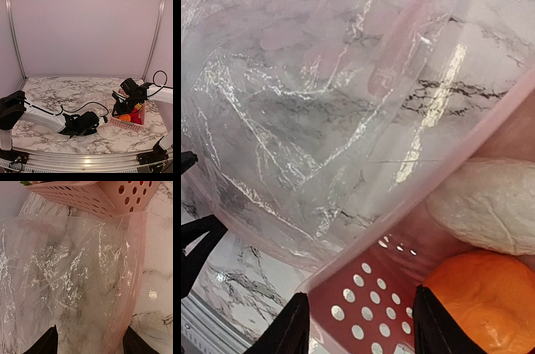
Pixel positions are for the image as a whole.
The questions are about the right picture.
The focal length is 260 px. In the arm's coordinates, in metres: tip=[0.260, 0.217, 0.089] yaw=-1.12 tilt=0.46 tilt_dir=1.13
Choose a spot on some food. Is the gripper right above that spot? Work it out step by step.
Food: pixel (484, 310)
Going straight down, the gripper lands at: (391, 239)
Gap right in the image ~ 0.057 m
Gap up in the image ~ -0.014 m
Image right, in the arm's axes = (cos(yaw), sin(yaw)) = (cos(-1.12), sin(-1.12)) = (0.436, -0.900)
Image up, in the arm's axes = (-sin(yaw), cos(yaw)) = (0.900, 0.436)
Move = gap right * image right + gap up * image up = 0.057 * (0.436, -0.900) + (-0.014) * (0.900, 0.436) = (0.012, -0.057) m
Target = tip + move = (0.260, 0.217) + (0.012, -0.057) = (0.272, 0.160) m
Length of the move = sqrt(0.012**2 + (-0.057)**2) = 0.058 m
Lined up (within 0.02 m)? 0.058 >= 0.02, so no
